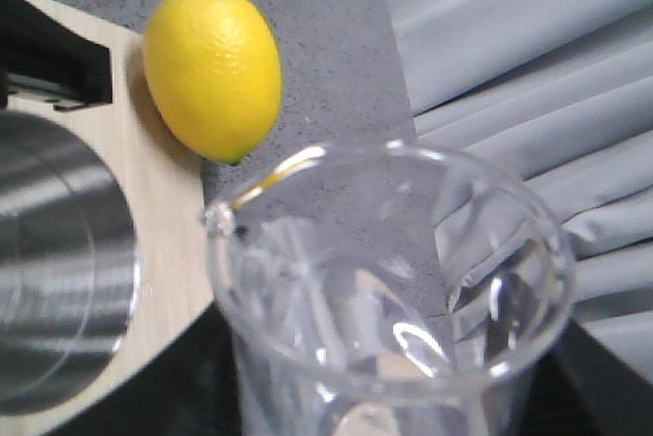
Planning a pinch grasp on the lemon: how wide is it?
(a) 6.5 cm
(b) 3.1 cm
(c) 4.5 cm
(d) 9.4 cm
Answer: a
